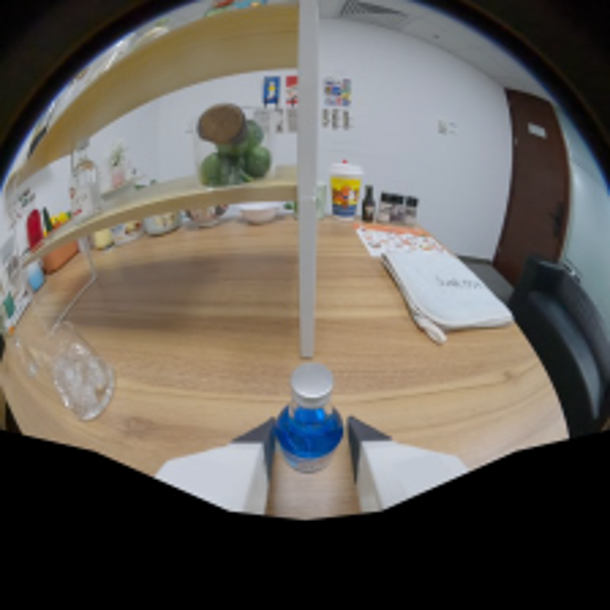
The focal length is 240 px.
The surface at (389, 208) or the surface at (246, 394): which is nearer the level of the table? the surface at (246, 394)
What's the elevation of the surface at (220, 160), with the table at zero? 18.1 cm
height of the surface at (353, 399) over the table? 0.0 cm
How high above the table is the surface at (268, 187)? 16.0 cm
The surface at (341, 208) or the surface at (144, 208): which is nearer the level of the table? the surface at (341, 208)
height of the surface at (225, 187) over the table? 16.2 cm
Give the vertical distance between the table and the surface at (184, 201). 15.7 cm
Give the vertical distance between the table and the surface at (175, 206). 15.4 cm
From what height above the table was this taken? 18.4 cm
